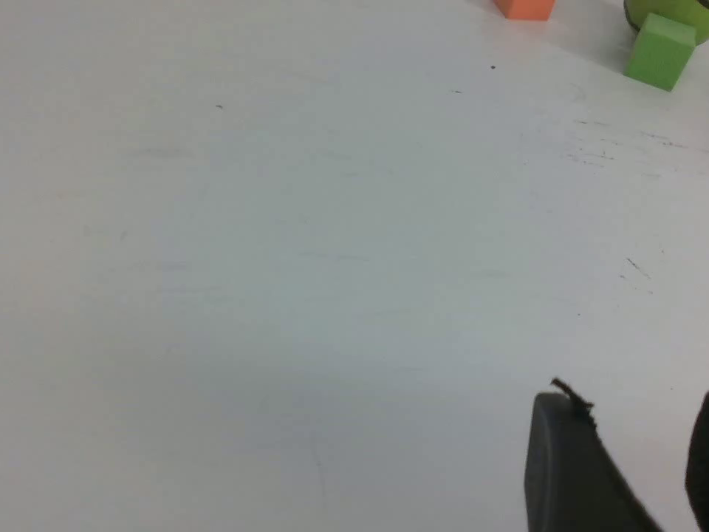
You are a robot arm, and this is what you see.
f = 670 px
Checking: how far is the spot at [141, 478] from my camera right now?
roughly 200 mm
am i right that the spot at [635, 482] is further from camera than the spot at [439, 260]
no
Could you check which is nearer to the camera, the spot at [321, 106] or the spot at [278, 229]?
the spot at [278, 229]
